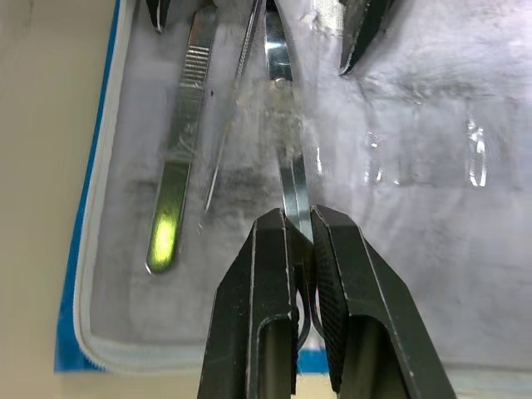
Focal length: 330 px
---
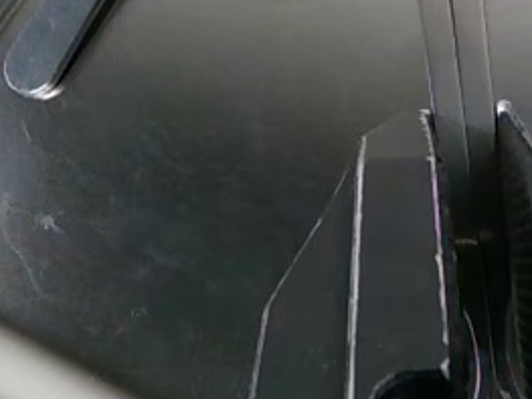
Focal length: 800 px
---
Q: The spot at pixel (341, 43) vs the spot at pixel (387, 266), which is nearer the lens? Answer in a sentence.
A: Between the spot at pixel (341, 43) and the spot at pixel (387, 266), the lens is nearest to the spot at pixel (387, 266).
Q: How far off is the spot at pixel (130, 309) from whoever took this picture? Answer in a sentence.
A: The spot at pixel (130, 309) is at a depth of 4.3 in.
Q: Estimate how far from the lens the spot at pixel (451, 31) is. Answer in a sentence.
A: The spot at pixel (451, 31) has a depth from the camera of 4.1 in.
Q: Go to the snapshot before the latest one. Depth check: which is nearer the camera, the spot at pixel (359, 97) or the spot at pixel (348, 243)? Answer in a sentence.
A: Of the spot at pixel (348, 243) and the spot at pixel (359, 97), the one nearer the lens is the spot at pixel (348, 243).
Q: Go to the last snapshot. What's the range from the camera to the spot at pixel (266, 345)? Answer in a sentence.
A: The spot at pixel (266, 345) is at a depth of 2.6 in.
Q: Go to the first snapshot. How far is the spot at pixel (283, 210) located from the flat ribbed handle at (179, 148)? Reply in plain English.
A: Straight-line distance, the spot at pixel (283, 210) to the flat ribbed handle at (179, 148): 1.8 in.
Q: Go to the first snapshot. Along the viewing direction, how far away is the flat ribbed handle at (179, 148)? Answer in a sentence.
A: Relative to the camera, the flat ribbed handle at (179, 148) sits at a depth of 4.6 in.
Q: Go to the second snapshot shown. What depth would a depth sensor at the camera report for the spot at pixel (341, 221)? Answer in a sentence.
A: The camera depth at the spot at pixel (341, 221) is 3.0 in.
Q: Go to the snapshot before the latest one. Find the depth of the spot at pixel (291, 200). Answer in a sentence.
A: The estimated depth of the spot at pixel (291, 200) from the camera is 4.1 in.
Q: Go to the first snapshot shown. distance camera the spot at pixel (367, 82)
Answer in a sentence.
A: Measured from the camera, the spot at pixel (367, 82) is 5.1 in away.
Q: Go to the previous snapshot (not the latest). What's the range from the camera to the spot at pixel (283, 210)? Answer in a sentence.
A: Relative to the camera, the spot at pixel (283, 210) sits at a depth of 4.0 in.
